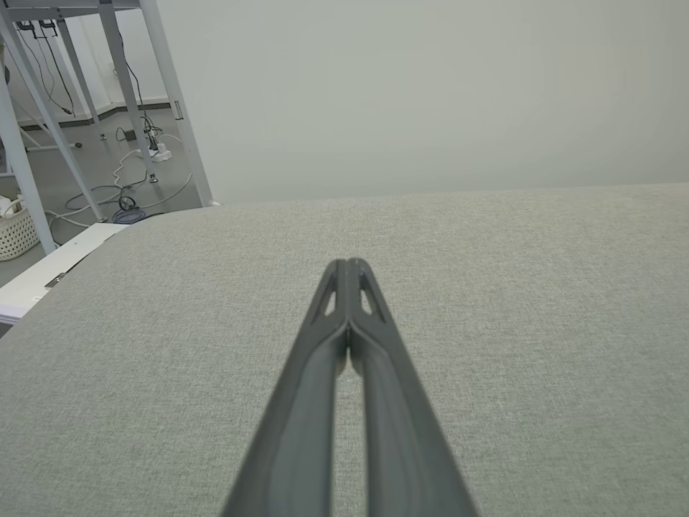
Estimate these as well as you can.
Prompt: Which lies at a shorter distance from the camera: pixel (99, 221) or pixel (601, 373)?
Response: Pixel (601, 373)

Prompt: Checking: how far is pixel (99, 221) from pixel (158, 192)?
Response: 280 mm

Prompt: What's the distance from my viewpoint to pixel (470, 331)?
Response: 265 mm

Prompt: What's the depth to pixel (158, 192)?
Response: 1453 mm

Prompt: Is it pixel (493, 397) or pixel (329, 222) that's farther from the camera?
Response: Pixel (329, 222)

